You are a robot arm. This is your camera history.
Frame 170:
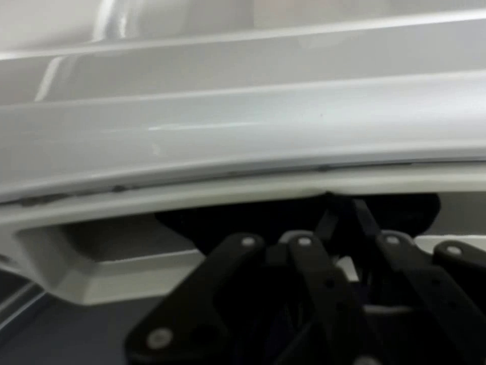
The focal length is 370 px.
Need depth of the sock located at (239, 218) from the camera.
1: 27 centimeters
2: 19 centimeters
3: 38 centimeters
2
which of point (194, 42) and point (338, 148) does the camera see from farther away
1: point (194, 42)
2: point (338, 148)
1
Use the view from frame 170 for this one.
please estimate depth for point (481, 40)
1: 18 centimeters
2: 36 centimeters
1
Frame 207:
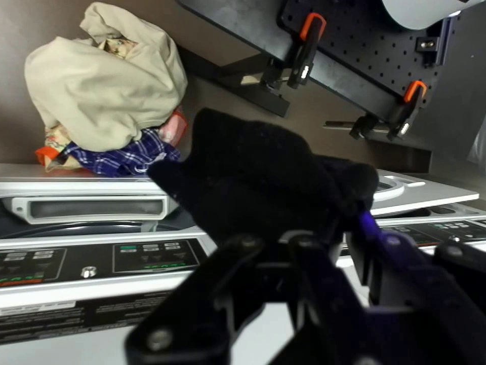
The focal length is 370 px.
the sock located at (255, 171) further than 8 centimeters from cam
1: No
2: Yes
2
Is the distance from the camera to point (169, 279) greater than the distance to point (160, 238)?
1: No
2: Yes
1
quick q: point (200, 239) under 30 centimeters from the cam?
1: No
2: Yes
1
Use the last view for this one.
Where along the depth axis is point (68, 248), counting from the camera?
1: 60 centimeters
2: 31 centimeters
1
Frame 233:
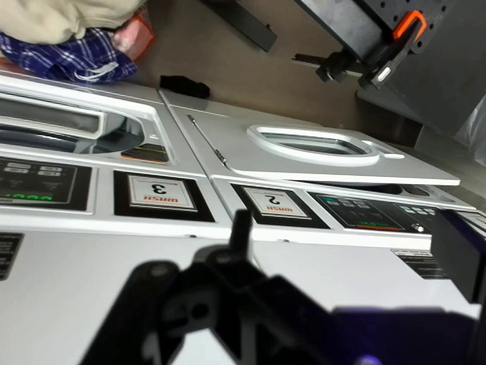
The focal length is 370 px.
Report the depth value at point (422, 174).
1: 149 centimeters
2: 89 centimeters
2
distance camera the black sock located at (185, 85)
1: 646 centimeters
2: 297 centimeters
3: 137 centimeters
3
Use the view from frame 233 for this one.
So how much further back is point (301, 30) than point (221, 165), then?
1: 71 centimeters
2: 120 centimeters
1
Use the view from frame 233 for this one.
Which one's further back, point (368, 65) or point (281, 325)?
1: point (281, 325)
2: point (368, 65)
2
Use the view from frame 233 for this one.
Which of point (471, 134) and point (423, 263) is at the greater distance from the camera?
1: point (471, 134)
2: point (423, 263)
1
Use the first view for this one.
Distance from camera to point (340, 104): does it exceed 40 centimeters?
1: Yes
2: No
2
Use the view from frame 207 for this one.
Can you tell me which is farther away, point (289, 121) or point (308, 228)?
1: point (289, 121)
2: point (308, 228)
1
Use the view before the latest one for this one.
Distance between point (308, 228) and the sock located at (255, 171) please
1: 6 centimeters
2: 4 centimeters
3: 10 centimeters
2
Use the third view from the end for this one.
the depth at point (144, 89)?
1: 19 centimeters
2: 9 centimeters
1
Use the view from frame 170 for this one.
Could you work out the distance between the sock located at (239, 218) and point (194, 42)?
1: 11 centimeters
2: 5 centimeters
1
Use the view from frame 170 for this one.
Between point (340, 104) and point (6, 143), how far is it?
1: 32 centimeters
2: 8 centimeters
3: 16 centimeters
3
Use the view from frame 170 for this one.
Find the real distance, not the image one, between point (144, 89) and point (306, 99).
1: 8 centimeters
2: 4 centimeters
1
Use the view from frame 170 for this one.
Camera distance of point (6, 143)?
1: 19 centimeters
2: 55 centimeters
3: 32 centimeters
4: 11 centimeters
1
